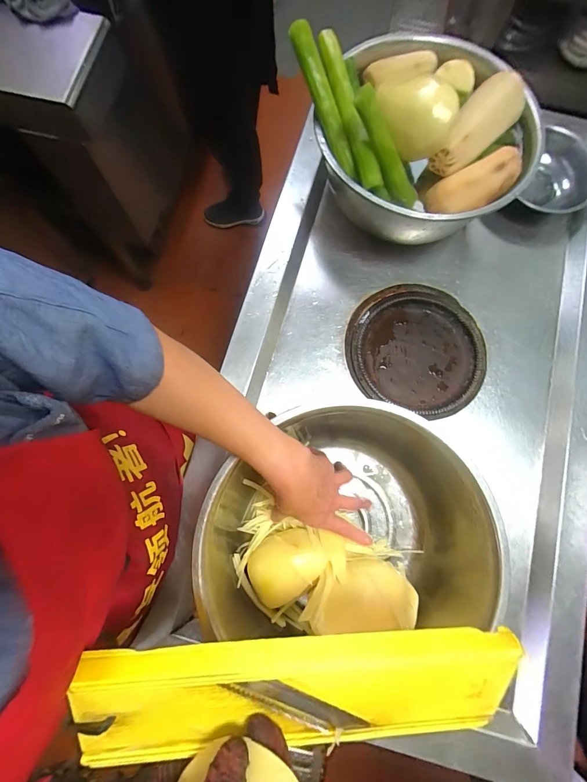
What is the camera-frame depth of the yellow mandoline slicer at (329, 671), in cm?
25.8
